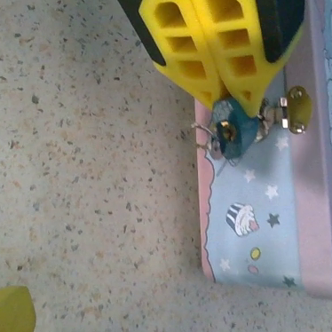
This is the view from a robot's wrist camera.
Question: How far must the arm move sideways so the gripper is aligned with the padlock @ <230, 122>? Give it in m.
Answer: About 0.014 meters right, I think.

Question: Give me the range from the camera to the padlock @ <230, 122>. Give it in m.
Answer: Maybe 0.135 meters.

